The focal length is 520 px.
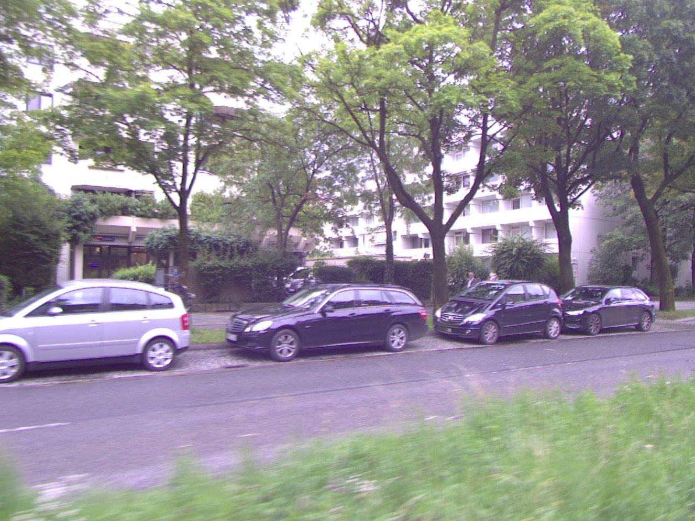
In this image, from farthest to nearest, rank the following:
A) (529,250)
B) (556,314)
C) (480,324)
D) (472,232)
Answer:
(472,232) > (529,250) > (556,314) > (480,324)

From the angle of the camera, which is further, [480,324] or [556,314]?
[556,314]

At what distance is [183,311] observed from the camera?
9.43 meters

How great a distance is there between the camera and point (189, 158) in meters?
15.3

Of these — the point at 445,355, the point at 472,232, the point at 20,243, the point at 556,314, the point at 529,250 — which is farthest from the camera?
the point at 472,232

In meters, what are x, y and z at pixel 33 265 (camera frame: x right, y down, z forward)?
(-11.50, 0.17, 18.14)

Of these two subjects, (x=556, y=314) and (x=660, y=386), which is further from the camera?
(x=556, y=314)

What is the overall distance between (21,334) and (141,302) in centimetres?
210

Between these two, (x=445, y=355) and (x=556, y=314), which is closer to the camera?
(x=445, y=355)

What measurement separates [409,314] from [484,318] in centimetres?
242

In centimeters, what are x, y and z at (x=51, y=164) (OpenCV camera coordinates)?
(-1777, -552, 2985)

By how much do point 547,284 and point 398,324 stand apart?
907 inches

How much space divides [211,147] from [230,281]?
27.7 feet

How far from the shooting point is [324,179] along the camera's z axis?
21527 mm

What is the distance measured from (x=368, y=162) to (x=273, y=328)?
17.6 meters

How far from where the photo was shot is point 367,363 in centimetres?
944

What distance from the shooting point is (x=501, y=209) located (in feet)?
151

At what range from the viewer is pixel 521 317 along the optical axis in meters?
14.2

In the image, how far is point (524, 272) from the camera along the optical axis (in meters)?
31.0

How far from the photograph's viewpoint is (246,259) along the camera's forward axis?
20299 millimetres

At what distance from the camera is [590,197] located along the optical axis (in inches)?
1669

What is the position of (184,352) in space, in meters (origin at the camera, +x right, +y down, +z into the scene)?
(-3.36, 1.82, 10.37)

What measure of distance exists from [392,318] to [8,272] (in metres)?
14.9
